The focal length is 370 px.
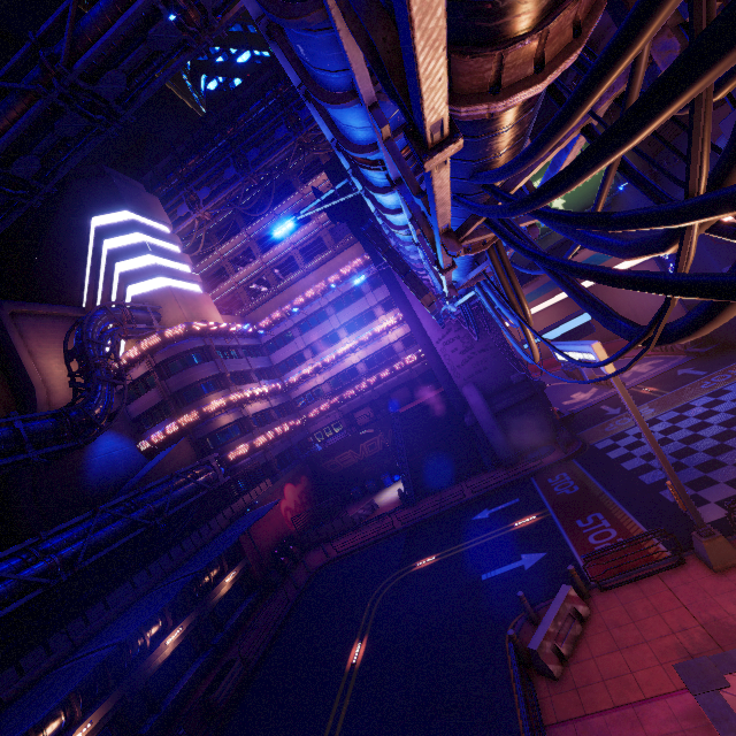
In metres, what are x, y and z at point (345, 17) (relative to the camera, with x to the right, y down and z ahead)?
(-0.20, -3.19, 3.36)

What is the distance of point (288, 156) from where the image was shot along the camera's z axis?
45594mm

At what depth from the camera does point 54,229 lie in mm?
35656

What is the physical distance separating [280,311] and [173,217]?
20.4 m

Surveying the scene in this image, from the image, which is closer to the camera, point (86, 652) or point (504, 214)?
point (504, 214)

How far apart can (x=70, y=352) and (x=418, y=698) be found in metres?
29.1

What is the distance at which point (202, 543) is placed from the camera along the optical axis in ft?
77.9

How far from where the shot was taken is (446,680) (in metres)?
12.0

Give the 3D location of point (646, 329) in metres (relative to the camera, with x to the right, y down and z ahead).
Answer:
(2.41, -0.33, 3.18)

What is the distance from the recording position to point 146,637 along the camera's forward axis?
1834 cm

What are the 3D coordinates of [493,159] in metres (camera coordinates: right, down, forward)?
(1.42, -2.36, 4.15)

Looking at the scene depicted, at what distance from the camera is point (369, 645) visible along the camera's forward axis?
51.0 feet

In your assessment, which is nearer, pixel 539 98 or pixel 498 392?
pixel 539 98

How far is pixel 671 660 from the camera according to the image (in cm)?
894

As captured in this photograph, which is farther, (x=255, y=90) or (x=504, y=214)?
(x=255, y=90)

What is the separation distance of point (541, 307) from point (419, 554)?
38.5 meters

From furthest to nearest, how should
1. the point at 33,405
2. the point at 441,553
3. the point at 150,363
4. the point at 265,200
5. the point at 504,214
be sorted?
the point at 265,200 > the point at 150,363 > the point at 33,405 > the point at 441,553 > the point at 504,214

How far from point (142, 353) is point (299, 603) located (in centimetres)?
2501

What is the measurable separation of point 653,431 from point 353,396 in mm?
28964

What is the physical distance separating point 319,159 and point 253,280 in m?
18.9

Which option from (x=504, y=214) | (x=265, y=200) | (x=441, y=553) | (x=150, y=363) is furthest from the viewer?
(x=265, y=200)

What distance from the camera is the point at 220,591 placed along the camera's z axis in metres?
23.0

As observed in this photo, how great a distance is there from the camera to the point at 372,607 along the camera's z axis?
1816cm
